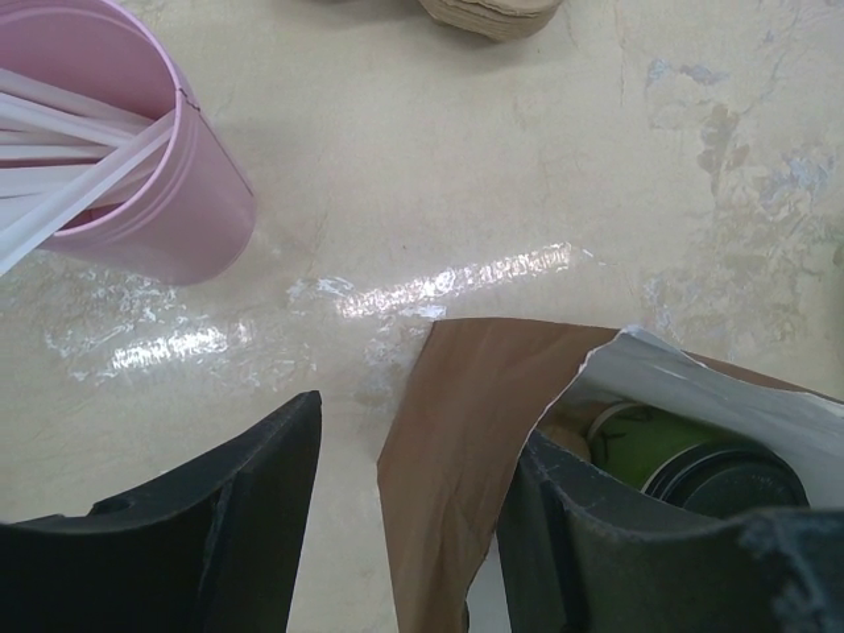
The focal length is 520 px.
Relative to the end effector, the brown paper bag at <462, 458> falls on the right.
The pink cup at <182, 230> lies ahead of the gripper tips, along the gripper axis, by 12 centimeters.
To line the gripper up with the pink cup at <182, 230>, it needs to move 11 centimeters to the left.
